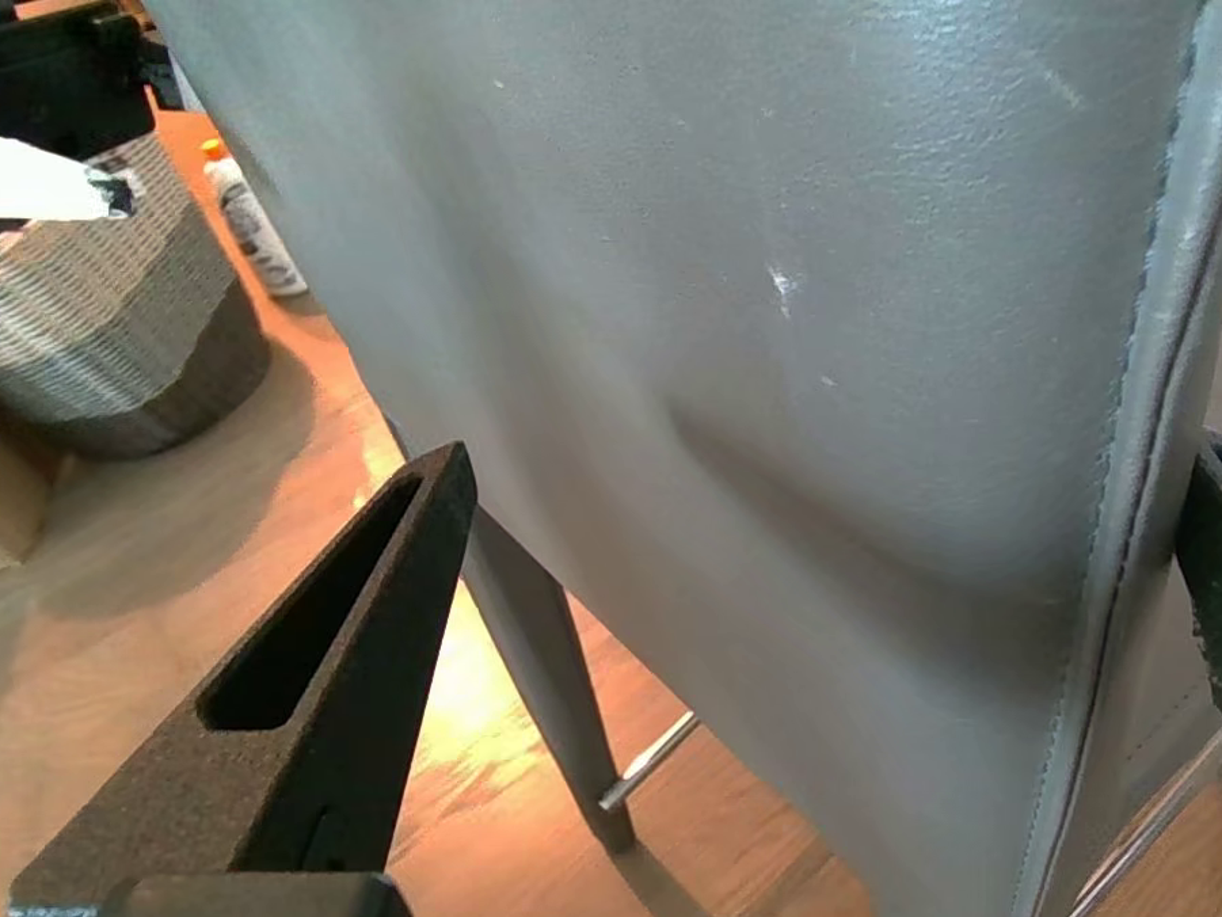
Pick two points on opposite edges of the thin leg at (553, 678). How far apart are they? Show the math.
Actual size ≈ 4.5 cm
Opposite edges: (521, 694), (585, 664)
Apparent size = sqrt((585 - 521)^2 + (694 - 664)^2) = 71 px
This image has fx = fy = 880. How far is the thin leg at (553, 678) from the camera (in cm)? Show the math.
Distance from the camera = focal length * actual size / apparent size = 880 * 4.5 / 71 = 55.8 cm
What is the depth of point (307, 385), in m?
1.348
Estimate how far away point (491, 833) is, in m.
0.801
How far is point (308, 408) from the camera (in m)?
1.297
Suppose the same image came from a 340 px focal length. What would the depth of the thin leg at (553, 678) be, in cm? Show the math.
Distance from the camera = focal length * actual size / apparent size = 340 * 4.5 / 71 = 21.5 cm
